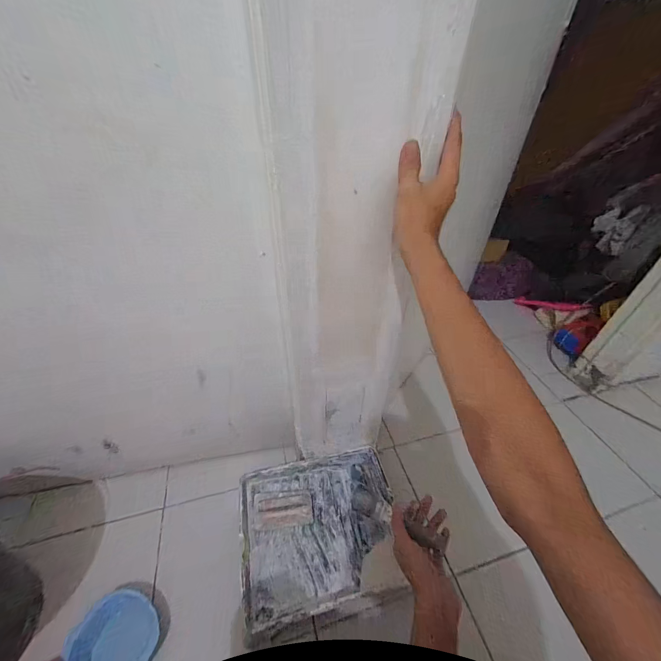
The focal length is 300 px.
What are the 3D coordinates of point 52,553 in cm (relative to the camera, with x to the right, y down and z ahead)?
(-61.1, 49.1, 66.1)

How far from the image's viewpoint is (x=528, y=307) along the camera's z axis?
4.331 feet

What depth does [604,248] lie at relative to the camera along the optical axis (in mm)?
1212

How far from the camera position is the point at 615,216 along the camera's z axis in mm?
1275

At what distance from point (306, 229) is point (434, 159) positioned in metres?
0.168

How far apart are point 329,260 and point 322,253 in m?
0.016

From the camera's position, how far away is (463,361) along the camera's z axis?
308mm

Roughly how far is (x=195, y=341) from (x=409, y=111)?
1.566ft

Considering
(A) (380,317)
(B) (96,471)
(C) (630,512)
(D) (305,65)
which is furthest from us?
(C) (630,512)

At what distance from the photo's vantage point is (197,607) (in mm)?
599

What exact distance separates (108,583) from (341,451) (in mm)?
588

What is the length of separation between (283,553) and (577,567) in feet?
1.936

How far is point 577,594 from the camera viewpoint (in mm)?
205

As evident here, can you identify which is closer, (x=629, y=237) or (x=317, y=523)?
(x=317, y=523)

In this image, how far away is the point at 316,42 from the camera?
0.860ft

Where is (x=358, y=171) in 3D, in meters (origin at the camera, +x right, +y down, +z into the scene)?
(0.032, -0.180, 0.340)

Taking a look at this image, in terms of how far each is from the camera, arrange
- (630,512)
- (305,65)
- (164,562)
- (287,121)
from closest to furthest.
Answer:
1. (305,65)
2. (287,121)
3. (164,562)
4. (630,512)

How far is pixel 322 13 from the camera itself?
0.827ft

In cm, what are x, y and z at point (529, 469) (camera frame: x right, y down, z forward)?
(16.5, 11.5, 24.9)

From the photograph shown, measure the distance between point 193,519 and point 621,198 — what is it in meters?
2.007

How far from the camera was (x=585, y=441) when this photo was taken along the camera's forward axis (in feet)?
3.107

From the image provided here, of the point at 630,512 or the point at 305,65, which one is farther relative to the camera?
the point at 630,512
